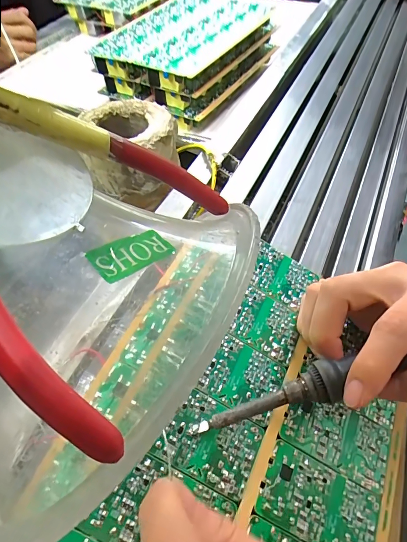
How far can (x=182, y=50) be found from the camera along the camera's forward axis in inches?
16.81

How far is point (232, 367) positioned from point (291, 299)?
69 millimetres

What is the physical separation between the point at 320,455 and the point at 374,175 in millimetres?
503

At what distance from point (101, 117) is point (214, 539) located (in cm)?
36.0

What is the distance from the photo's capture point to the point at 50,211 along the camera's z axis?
11.9 cm

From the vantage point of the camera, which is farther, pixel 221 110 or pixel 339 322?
pixel 221 110

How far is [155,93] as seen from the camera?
0.440 m

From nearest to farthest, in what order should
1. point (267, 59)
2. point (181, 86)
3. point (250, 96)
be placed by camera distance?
1. point (181, 86)
2. point (267, 59)
3. point (250, 96)

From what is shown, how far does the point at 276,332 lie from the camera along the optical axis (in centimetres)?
22.9

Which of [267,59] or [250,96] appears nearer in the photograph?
[267,59]

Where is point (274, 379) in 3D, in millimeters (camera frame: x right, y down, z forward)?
(44, 68, 213)

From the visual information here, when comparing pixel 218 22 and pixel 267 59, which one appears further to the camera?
pixel 267 59

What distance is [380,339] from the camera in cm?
16.5

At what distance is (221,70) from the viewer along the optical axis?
1.524ft

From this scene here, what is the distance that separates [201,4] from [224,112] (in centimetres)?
18.1

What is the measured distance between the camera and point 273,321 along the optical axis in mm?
232

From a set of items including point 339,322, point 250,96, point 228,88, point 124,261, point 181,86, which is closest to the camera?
point 124,261

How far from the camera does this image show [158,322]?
9.35 inches

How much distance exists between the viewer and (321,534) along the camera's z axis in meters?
0.181

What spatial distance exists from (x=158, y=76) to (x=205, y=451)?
39.8 cm

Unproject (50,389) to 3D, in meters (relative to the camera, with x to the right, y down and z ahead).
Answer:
(-0.037, 0.028, 0.083)

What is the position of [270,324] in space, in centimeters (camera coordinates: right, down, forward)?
(4.5, 3.6, 23.1)

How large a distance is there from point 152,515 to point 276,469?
0.102 m
